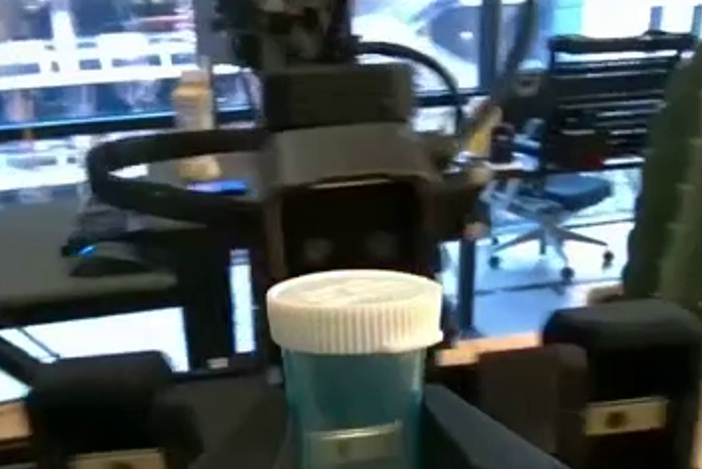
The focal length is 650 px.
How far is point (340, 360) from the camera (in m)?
0.091
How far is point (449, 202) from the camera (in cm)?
19.3
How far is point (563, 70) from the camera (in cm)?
209.2
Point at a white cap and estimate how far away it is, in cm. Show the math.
Pixel: (351, 310)
Edge pixels: (268, 312), (439, 312)
Apparent size = 439 - 268 = 171 px
Real size ~ 2.5 cm
Depth = focal length * real size / apparent size = 650 * 2.5 / 171 = 9.5 cm
